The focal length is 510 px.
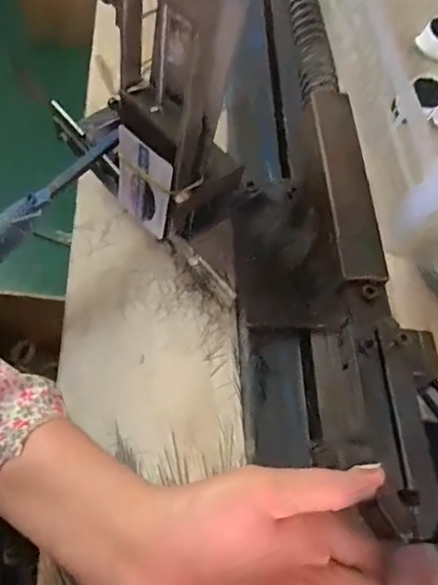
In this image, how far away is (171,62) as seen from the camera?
1.027 feet

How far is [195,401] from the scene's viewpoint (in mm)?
438

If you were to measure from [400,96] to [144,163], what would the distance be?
37.2cm

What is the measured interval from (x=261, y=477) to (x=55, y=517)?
10.6cm

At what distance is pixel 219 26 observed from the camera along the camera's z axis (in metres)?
0.27

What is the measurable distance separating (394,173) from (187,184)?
0.25 metres

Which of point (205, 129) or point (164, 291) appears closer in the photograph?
point (205, 129)

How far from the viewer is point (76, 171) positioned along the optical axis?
436 millimetres

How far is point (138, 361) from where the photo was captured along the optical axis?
17.57 inches

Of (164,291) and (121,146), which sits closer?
(121,146)

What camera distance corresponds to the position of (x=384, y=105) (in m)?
0.54

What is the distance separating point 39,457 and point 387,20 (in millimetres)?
621

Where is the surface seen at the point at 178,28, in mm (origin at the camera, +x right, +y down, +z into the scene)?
(-27, -162, 315)

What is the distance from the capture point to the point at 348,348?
1.041 feet

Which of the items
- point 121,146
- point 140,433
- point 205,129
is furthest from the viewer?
point 140,433

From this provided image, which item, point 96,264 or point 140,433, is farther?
point 96,264

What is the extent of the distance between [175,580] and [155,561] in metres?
0.01

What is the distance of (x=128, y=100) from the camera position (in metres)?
0.35

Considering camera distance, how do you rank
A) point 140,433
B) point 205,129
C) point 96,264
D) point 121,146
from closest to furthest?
point 205,129
point 121,146
point 140,433
point 96,264

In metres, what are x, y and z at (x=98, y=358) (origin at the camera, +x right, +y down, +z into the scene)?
(-0.108, 0.058, 0.439)

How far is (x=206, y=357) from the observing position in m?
0.46

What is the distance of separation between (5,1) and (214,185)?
74.4cm

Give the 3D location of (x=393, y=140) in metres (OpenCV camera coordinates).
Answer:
(0.168, -0.150, 0.536)
